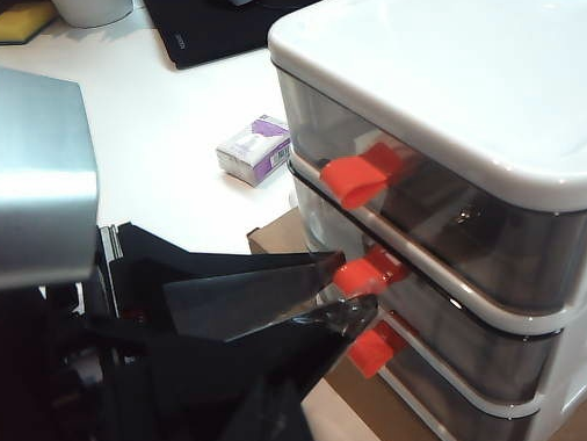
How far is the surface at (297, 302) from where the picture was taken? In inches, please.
8.3 inches.

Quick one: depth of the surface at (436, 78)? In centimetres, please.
15.5 centimetres.

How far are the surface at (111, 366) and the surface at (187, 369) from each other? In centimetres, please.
2.0 centimetres.

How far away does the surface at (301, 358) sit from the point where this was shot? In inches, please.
6.8 inches.

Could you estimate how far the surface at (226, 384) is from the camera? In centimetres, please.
15.2 centimetres.

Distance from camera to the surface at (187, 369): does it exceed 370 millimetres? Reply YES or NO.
NO.

